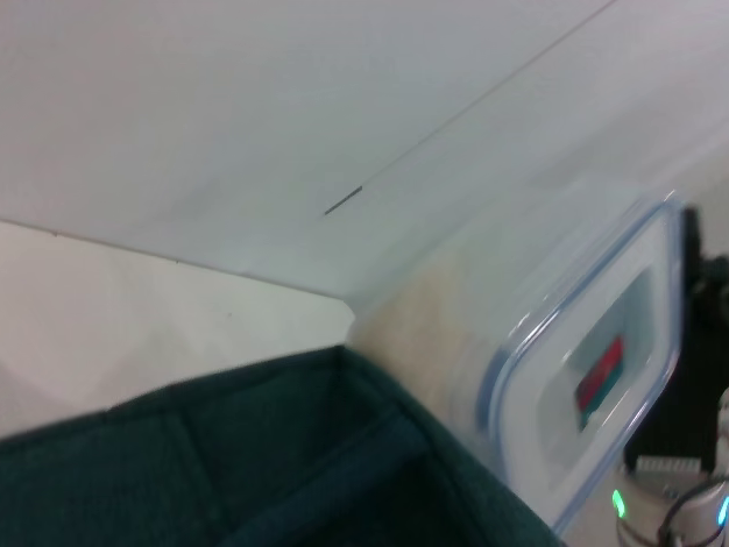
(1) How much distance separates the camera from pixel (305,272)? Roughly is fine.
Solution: 74 cm
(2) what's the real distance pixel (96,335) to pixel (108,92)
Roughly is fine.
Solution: 15 cm
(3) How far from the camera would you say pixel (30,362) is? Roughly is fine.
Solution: 37 cm
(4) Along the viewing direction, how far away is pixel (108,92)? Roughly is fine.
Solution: 37 cm
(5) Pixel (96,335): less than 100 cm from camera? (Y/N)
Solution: Y
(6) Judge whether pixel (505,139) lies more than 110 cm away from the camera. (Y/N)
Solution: N
